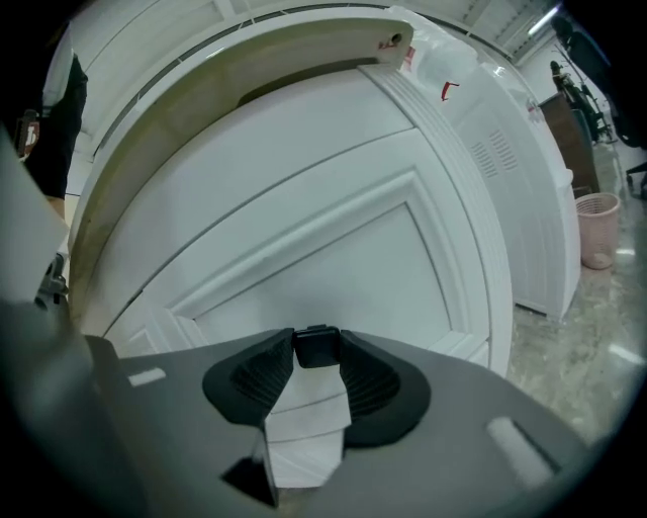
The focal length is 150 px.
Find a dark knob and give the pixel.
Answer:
[315,346]

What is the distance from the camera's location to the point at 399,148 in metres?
0.110

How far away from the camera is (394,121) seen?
0.105 metres

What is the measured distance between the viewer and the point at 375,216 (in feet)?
0.466
